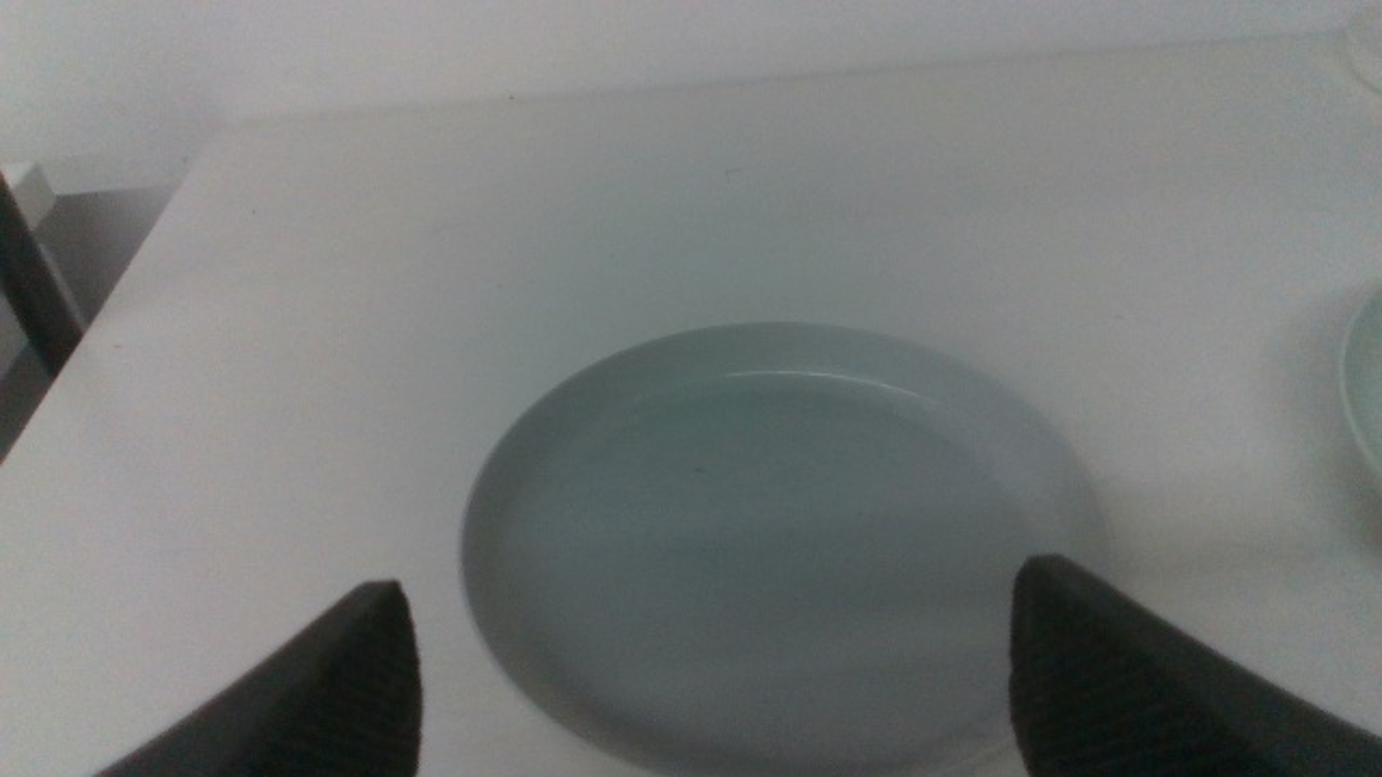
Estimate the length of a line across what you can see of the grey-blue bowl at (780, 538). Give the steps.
Actual span ≈ 19.2 cm
Edges: (463, 550), (1102, 550)
Span in the image = 1102 − 463 = 639 px
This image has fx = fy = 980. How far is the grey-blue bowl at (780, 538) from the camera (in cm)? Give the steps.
Distance from the camera = focal length × actual span / span in the image = 980 × 19.2 / 639 = 29.4 cm
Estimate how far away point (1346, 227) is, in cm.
44.5
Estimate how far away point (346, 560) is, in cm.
30.8
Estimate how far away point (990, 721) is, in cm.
25.1
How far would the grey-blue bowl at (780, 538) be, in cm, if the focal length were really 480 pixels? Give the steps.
Distance from the camera = focal length × actual span / span in the image = 480 × 19.2 / 639 = 14.4 cm
